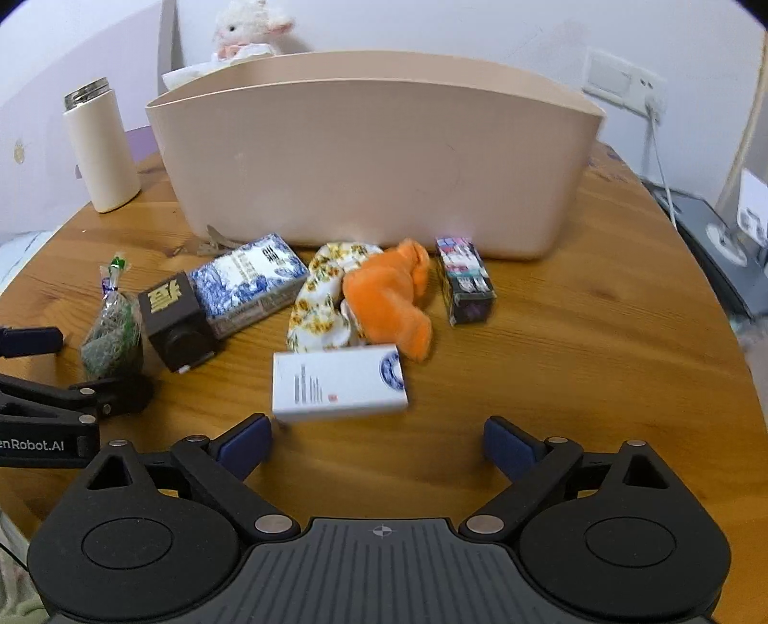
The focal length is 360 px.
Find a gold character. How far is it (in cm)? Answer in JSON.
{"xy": [164, 297], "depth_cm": 16.2}
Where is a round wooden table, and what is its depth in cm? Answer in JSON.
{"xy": [576, 364], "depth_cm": 17.9}
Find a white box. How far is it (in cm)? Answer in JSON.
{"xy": [335, 381], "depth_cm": 15.2}
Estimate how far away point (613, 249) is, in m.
0.26
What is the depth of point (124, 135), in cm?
26.5
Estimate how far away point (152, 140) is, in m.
0.54
